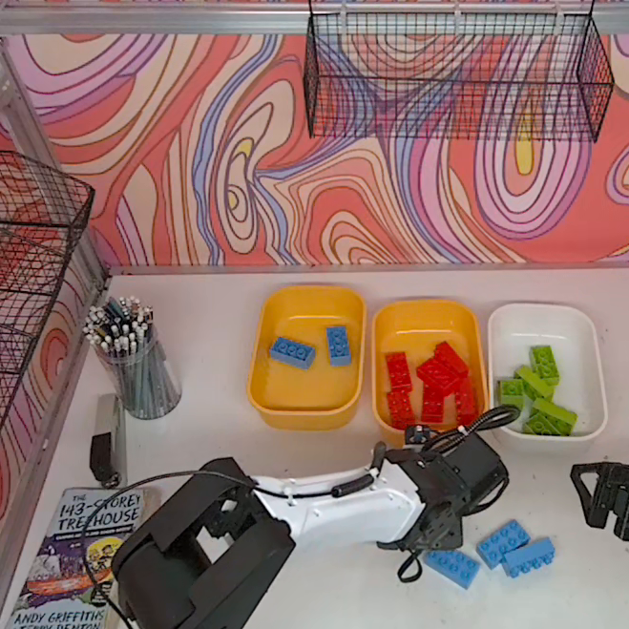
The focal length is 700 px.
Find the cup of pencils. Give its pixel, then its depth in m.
(121, 332), 0.915 m
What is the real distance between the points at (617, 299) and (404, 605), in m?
0.65
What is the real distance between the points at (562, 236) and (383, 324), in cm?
38.3
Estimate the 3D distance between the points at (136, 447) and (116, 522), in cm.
13.4
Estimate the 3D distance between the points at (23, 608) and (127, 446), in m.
0.25
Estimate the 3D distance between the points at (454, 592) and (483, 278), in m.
0.60
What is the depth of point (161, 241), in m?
1.24
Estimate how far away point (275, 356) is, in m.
1.10
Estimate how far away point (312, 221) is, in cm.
121.7
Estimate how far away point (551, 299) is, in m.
1.21
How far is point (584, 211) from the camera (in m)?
1.20
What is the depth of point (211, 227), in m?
1.22
